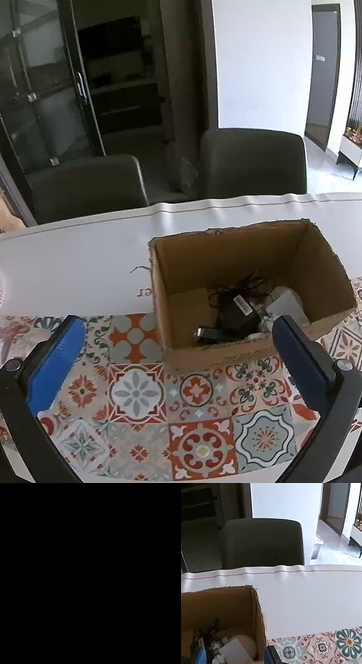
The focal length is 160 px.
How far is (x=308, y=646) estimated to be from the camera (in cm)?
37.2

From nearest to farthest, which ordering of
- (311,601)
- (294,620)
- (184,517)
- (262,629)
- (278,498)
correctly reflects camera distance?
(262,629) → (294,620) → (311,601) → (278,498) → (184,517)

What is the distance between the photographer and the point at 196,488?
2.560 meters

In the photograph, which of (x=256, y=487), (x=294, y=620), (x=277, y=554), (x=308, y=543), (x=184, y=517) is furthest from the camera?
(x=184, y=517)

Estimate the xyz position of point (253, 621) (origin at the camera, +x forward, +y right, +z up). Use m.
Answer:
(0.362, -0.042, -0.111)

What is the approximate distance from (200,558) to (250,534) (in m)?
1.460

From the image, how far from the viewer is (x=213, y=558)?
1.909 m

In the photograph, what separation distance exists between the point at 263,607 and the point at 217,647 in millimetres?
195

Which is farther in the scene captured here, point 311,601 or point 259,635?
point 311,601

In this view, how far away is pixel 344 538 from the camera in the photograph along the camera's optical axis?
2.734 m

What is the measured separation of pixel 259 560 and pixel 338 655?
1.758 feet

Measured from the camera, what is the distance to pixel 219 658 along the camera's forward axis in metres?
0.278

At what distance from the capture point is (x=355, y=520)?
2.291 meters

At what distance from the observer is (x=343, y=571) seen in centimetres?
63.8

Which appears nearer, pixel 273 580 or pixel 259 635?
pixel 259 635

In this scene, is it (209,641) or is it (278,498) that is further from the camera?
(278,498)

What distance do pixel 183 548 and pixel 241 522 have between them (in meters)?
1.840

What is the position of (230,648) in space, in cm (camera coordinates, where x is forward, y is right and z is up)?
(28.7, -8.0, -14.9)

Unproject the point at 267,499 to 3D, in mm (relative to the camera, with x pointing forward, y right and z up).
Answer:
(1240, -4, 618)

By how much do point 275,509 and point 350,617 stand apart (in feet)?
3.644

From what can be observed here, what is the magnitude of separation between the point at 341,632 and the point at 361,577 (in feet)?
1.073

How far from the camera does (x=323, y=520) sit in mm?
3538

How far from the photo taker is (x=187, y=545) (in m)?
2.205
